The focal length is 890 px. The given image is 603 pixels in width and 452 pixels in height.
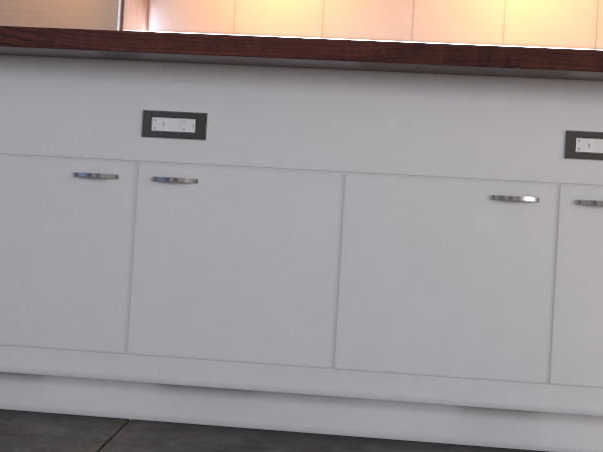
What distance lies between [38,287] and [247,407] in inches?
24.0

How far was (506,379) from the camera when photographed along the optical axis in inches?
85.9

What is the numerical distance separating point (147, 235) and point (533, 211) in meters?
0.94

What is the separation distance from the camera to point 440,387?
7.18ft

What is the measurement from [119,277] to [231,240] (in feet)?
0.97

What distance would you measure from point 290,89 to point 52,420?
1.01 m

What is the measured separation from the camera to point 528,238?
218 centimetres

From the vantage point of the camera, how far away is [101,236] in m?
2.21

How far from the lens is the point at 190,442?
208cm

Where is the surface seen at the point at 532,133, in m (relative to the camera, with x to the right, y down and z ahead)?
(0.56, -0.22, 2.18)

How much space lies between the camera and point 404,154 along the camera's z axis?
2.19 meters

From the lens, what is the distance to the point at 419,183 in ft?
7.17

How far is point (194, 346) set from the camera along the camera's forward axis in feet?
7.23

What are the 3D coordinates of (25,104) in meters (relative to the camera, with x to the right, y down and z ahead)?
(-0.70, -0.31, 2.22)

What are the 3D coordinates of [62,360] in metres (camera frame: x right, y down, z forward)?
(-0.60, 0.34, 2.22)

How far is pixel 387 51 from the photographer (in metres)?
2.07

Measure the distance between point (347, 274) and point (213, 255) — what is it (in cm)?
34

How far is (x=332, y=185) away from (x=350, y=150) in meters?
0.10
